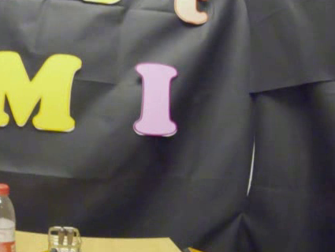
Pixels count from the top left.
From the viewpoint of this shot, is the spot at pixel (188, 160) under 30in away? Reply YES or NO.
NO
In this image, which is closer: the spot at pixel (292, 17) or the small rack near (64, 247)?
the small rack near (64, 247)
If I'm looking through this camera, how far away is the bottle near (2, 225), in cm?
40.6cm
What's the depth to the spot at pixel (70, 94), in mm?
862mm
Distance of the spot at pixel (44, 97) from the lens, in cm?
82.5cm
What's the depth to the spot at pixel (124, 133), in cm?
90.6cm
